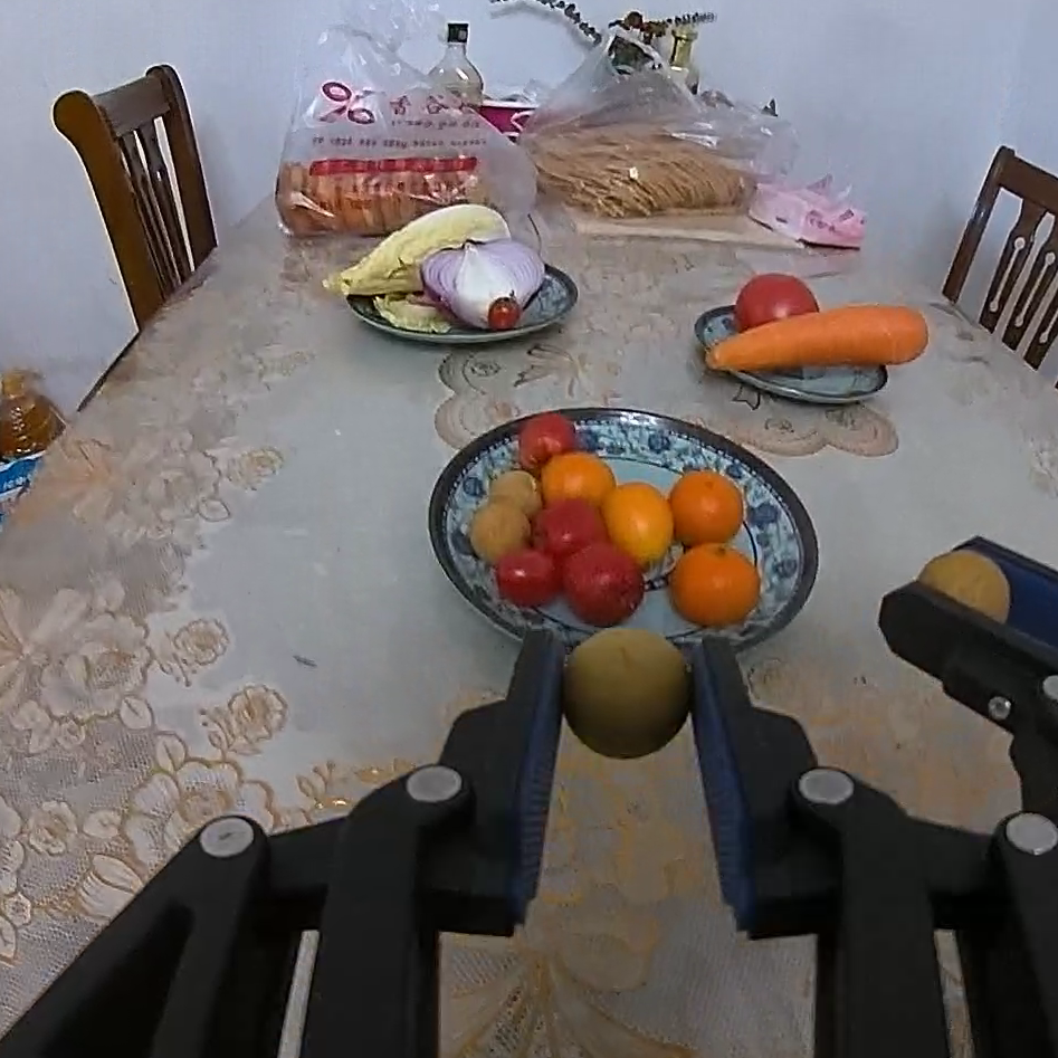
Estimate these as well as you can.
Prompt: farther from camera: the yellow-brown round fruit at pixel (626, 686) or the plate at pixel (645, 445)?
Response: the plate

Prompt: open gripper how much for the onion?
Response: 8 centimetres

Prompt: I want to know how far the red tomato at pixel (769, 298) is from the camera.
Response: 47 centimetres

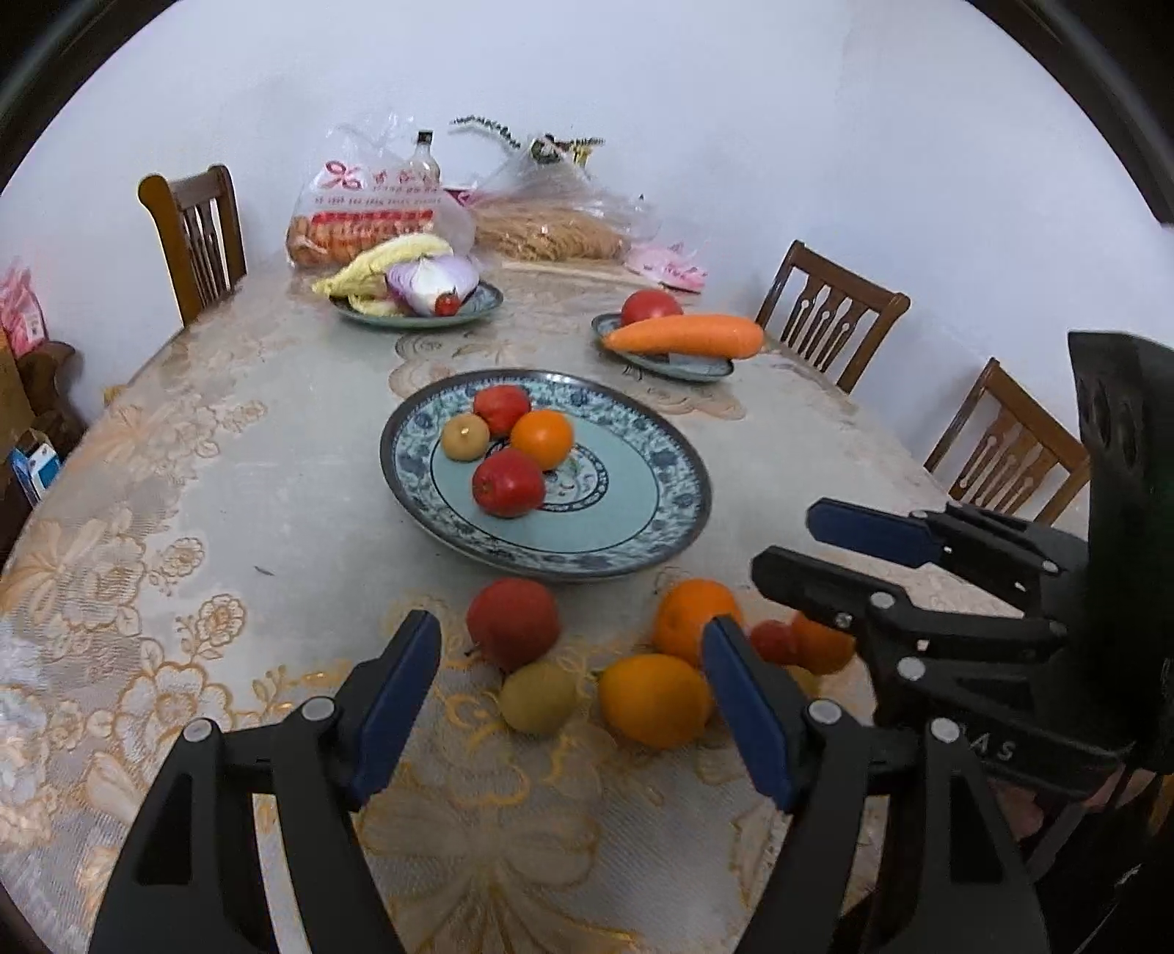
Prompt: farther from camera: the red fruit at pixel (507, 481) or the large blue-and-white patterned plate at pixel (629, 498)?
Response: the large blue-and-white patterned plate

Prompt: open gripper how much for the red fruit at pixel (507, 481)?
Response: 3 centimetres

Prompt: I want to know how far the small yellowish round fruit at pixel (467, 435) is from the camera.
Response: 22 centimetres

